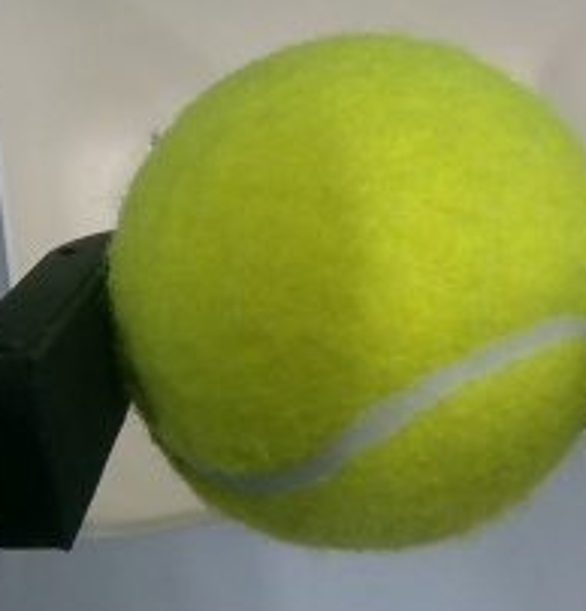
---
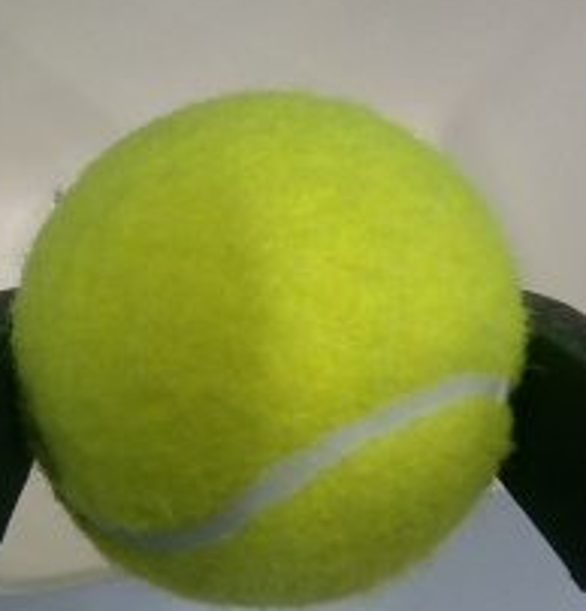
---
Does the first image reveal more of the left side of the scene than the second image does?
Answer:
Yes
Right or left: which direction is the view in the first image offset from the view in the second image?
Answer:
Left
